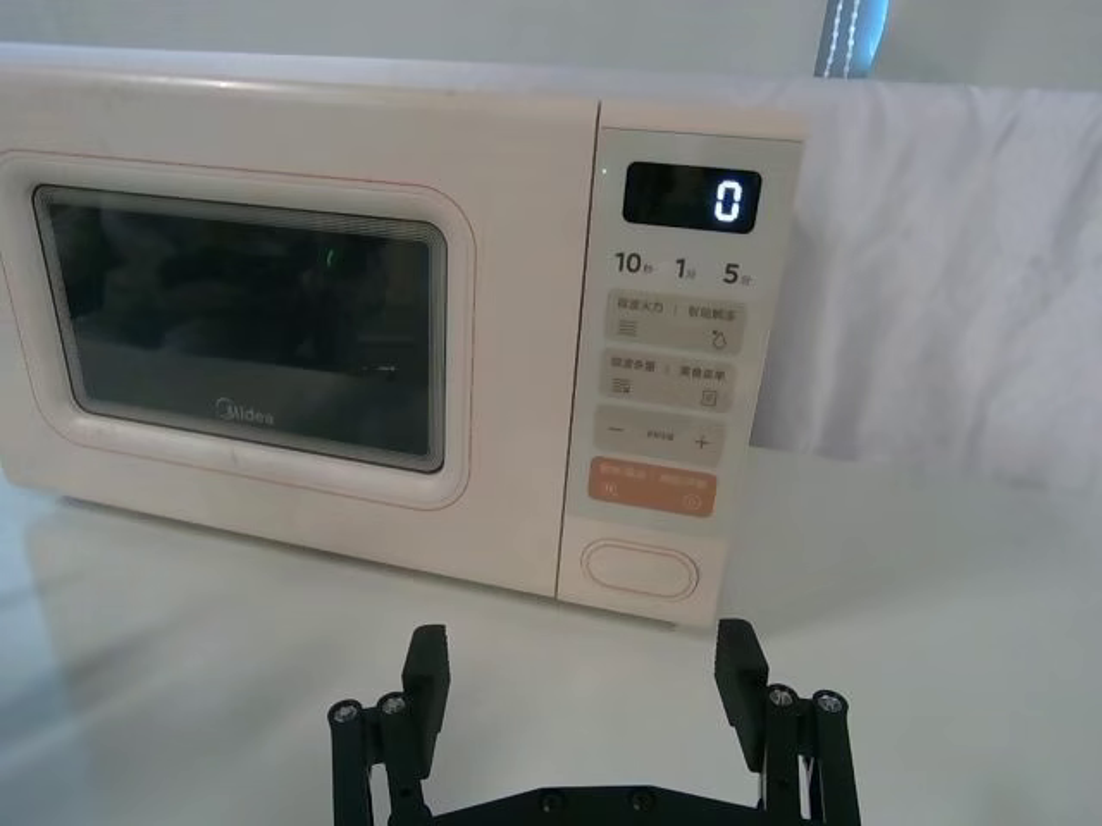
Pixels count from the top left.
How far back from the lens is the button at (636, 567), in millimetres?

335 millimetres

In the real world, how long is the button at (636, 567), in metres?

0.058 metres

